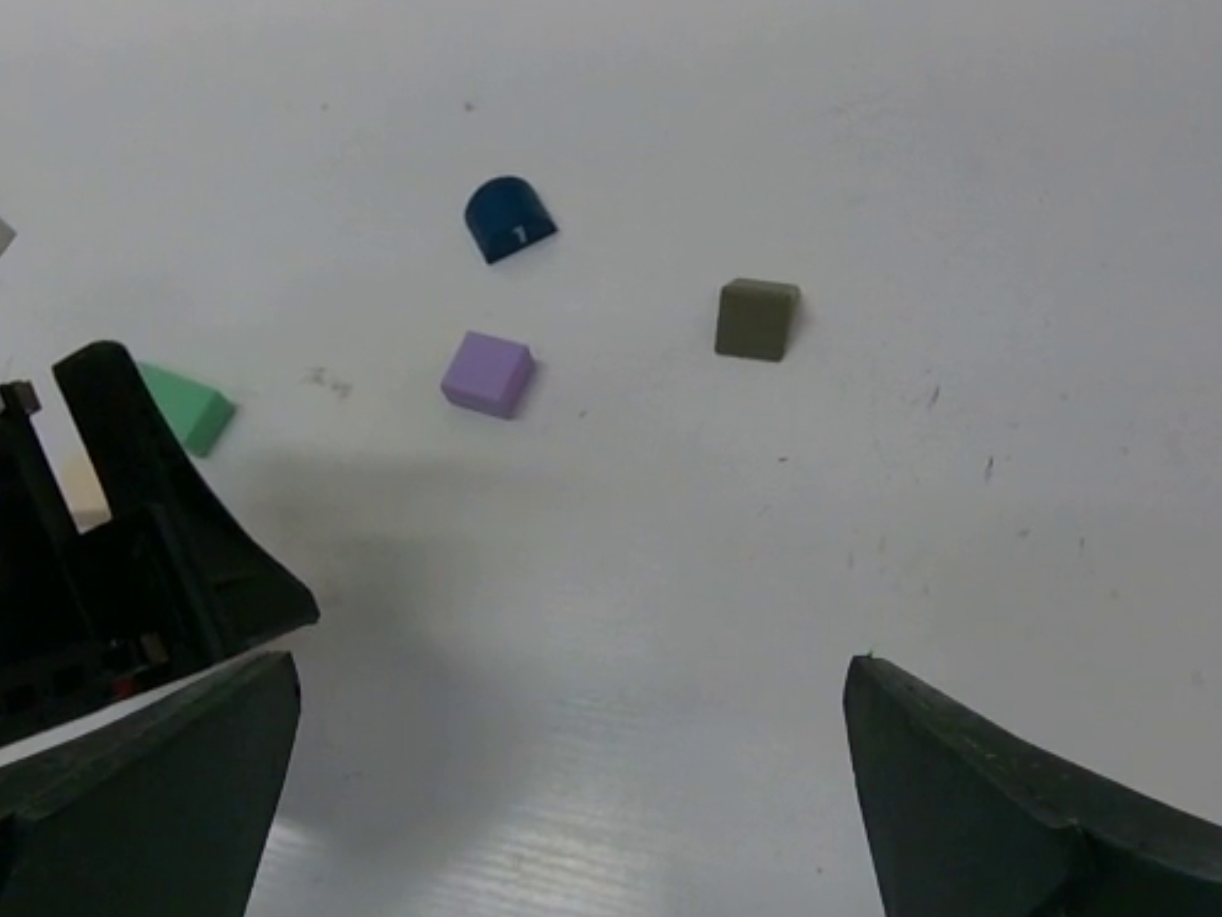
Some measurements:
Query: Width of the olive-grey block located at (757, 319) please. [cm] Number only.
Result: 3.1
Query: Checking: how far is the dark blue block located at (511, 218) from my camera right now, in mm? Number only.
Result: 438
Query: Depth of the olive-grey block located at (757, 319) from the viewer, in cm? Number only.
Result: 39.9
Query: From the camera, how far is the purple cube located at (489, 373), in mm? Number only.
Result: 407
